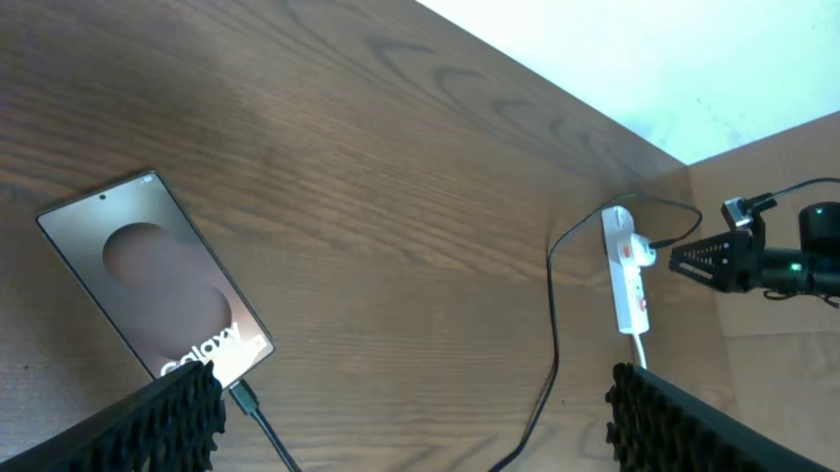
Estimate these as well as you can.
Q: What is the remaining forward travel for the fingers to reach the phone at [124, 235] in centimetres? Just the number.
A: 18.9
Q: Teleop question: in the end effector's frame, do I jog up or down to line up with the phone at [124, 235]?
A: down
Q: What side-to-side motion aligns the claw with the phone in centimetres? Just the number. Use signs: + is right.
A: -20.5
